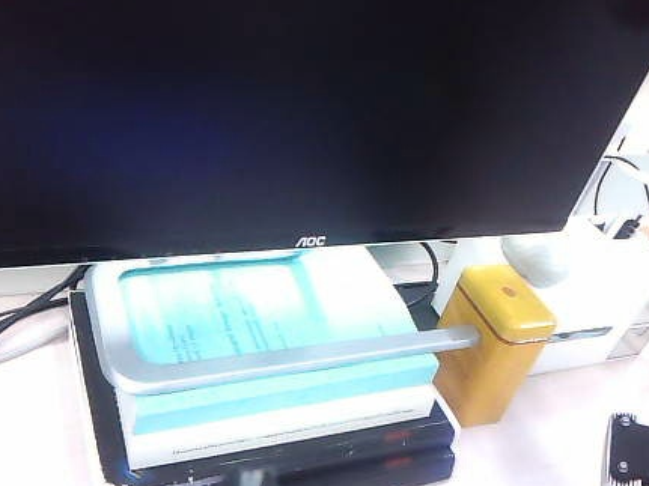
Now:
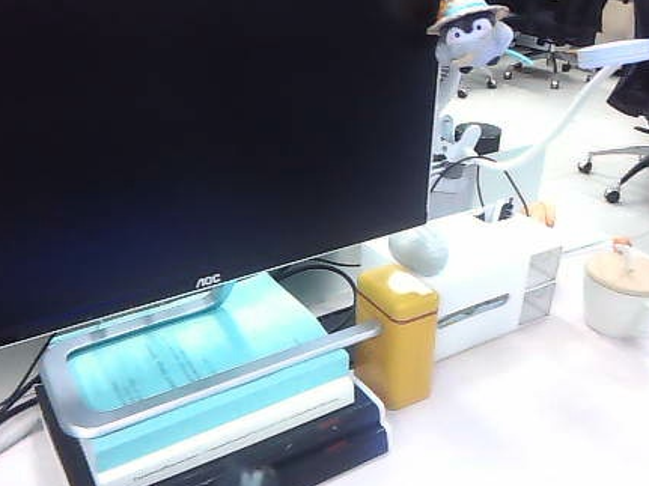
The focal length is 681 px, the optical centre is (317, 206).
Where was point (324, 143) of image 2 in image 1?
[497, 115]
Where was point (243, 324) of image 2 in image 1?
[322, 289]
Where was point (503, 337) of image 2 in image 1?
[586, 369]
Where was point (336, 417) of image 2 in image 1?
[406, 429]
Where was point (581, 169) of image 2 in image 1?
hidden
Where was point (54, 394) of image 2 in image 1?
[100, 326]
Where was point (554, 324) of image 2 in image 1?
[640, 366]
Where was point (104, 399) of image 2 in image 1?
[156, 346]
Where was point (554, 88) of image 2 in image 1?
hidden
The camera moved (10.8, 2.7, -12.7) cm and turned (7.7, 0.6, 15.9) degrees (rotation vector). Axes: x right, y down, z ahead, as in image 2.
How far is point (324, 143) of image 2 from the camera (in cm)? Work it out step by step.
Same point in image 1: (497, 115)
Lens distortion: small
Without the rotation = (497, 115) rotated by (-7.7, -0.6, -15.9) degrees = (468, 162)
Shift in x = 468 - 324 = 144 px
Pixels from centre = 468 - 317 = 151 px
Depth = (focal length · move right - pixels from centre · move ahead) / shift = (681 · 10.8 - 151 · (-12.7)) / 144 = (7354.8 - (-1917.7)) / 144 = 9272.5 / 144 = 64.4 cm
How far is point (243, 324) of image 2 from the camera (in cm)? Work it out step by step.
Same point in image 1: (322, 289)
Lens distortion: small
Without the rotation = (322, 289) rotated by (-7.7, -0.6, -15.9) degrees = (351, 379)
Shift in x = 351 - 243 = 108 px
Pixels from centre = 351 - 317 = 34 px
Depth = (focal length · move right - pixels from centre · move ahead) / shift = (681 · 10.8 - 34 · (-12.7)) / 108 = (7354.8 - (-431.8)) / 108 = 7786.6 / 108 = 72.1 cm
